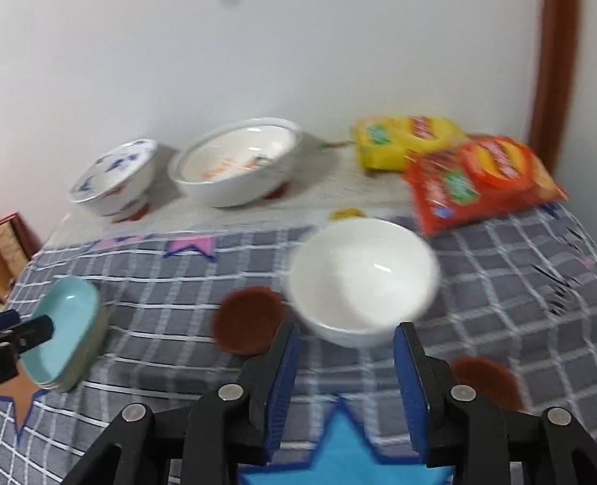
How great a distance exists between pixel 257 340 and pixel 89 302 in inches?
8.98

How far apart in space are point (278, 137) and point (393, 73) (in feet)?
0.705

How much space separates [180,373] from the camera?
26.4 centimetres

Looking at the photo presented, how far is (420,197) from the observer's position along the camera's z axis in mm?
344

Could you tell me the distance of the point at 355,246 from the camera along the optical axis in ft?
0.991

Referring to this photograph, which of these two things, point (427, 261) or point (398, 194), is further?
point (398, 194)

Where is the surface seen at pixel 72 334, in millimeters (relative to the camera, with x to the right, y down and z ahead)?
(-285, 109, 322)

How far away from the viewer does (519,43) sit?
1.281ft

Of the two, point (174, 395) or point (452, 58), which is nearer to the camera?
point (174, 395)

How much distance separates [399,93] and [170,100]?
0.397 metres

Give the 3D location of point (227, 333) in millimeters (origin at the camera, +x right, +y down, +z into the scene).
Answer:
(-65, 81, 284)

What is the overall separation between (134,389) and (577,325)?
1.370 ft

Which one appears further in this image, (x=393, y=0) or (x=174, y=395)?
(x=393, y=0)

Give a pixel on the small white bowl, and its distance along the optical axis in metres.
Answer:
[364,279], 0.295 metres

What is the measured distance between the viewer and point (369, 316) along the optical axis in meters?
0.277

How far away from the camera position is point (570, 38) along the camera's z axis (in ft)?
1.025

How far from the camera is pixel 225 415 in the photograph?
0.068 m

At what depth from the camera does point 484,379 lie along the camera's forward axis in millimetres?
198
